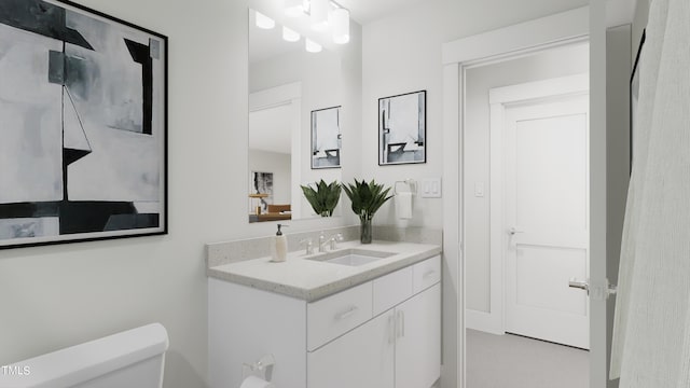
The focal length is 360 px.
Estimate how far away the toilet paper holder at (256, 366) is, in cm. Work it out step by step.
Edges: (242, 364), (274, 364)
Real size: about 12.1 cm
Size in the image = 274 - 242 = 32 px
Depth = focal length * real size / size in the image = 360 * 12.1 / 32 = 136.1 cm
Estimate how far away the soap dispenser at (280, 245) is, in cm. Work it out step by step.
Edges: (281, 224), (278, 262)
Real size: about 18.4 cm
Size in the image = sqrt((281 - 278)^2 + (262 - 224)^2) = 38 px
Depth = focal length * real size / size in the image = 360 * 18.4 / 38 = 174.3 cm
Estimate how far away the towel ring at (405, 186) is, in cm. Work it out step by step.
Edges: (393, 186), (417, 186)
Real size: about 16.0 cm
Size in the image = 417 - 393 = 24 px
Depth = focal length * real size / size in the image = 360 * 16.0 / 24 = 240.0 cm
